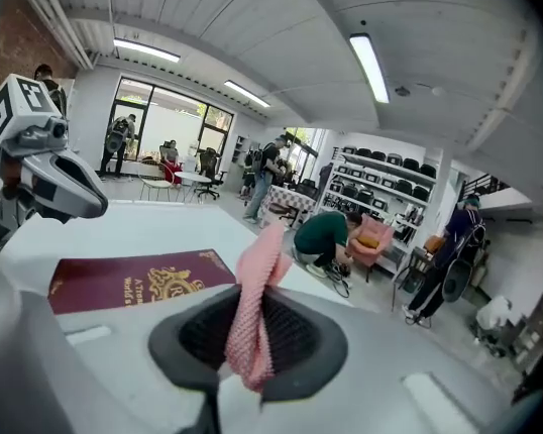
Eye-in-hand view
What's the camera depth reading for the spot at pixel column 259, row 72?
Approx. 229 cm.
Judging from the image, how far is the spot at pixel column 115, row 165 from the spot at pixel column 259, row 72?
Approx. 418 cm.
Identify whichever of the spot at pixel column 350, row 279 and the spot at pixel column 115, row 165 lies farther from the camera.
The spot at pixel column 115, row 165.
Distance of the spot at pixel column 205, row 128 relative to the spot at pixel column 363, row 94?
Approx. 429 cm.
